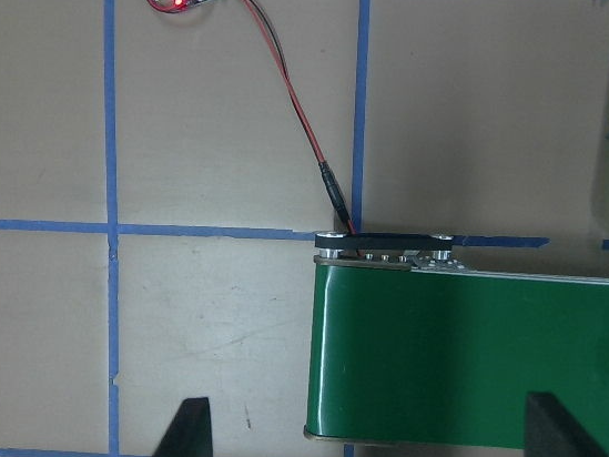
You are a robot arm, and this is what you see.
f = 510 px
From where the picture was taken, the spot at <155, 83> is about 493 mm away.
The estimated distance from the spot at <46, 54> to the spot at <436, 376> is 465 mm.
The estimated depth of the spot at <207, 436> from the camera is 144 mm.
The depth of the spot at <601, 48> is 466 mm.
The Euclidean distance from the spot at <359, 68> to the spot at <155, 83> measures 194 mm.
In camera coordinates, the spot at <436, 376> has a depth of 435 mm.
